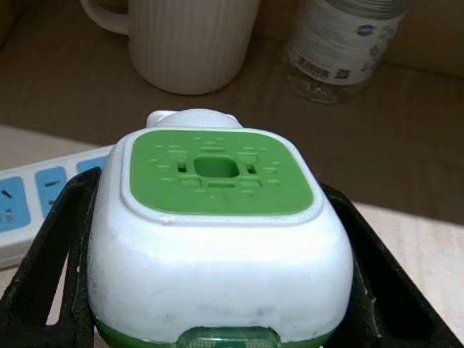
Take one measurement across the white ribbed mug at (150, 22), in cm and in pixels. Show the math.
Actual size ≈ 11.8 cm
Edges: (95, 22), (253, 22)
Size in pixels = 253 - 95 = 158 px
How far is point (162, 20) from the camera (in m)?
0.31
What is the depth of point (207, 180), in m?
0.09
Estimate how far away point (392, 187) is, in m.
0.33
